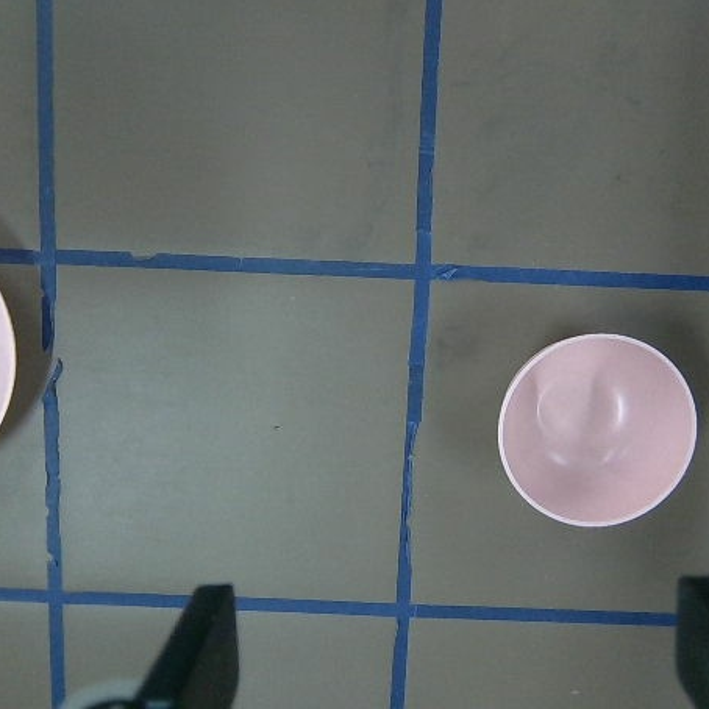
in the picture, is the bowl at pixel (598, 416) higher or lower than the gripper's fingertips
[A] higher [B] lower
A
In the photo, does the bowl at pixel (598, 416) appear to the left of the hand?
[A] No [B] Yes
A
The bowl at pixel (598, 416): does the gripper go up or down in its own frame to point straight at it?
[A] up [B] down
B
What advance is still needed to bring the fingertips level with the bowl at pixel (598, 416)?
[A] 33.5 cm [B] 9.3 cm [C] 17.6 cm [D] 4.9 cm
A
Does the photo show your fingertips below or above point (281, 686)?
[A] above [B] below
A
